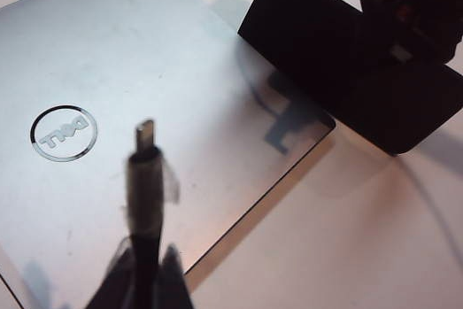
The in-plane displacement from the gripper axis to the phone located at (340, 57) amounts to 0.118m to the right and 0.034m down.
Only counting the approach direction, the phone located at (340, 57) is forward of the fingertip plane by 0.208m.
